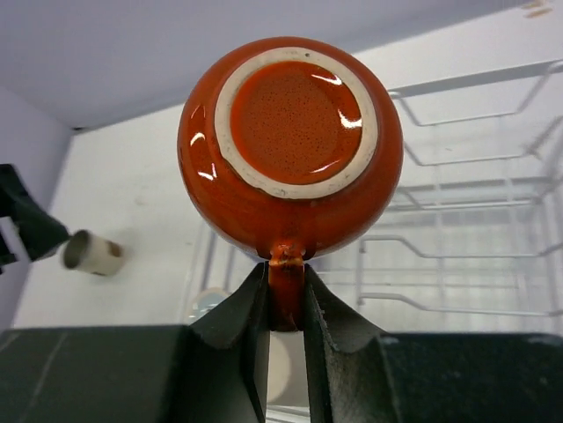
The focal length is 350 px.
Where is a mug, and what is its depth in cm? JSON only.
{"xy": [290, 137], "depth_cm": 10.7}
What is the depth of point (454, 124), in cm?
50.9
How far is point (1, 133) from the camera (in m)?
0.81
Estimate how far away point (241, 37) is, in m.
0.66
